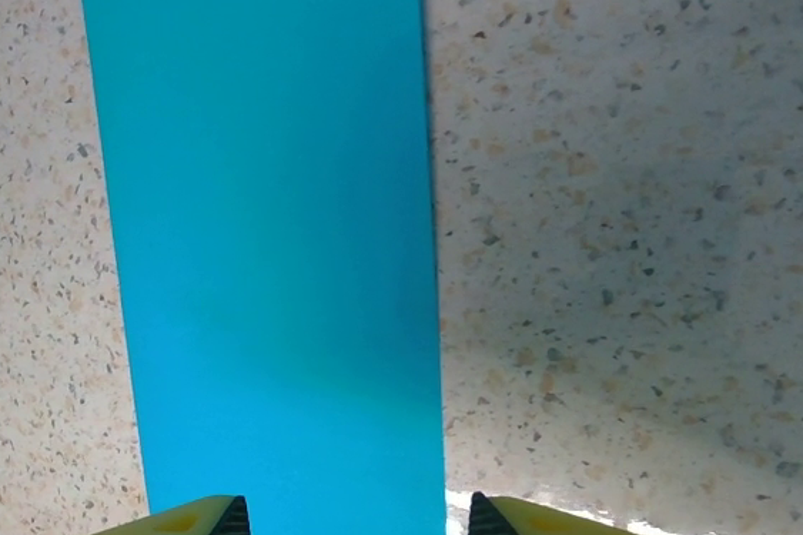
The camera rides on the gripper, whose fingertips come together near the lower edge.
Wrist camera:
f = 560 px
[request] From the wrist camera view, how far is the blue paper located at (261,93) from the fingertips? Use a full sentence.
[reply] Measured from the fingertips, the blue paper is 105 mm away.
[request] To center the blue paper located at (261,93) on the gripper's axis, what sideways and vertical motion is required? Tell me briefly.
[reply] You'd move 24 mm left and 61 mm up.
